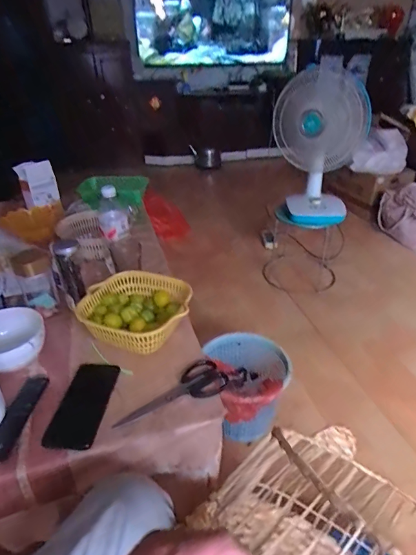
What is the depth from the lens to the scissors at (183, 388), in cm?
63.4
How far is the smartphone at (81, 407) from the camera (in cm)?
61.4
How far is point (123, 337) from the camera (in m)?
0.724
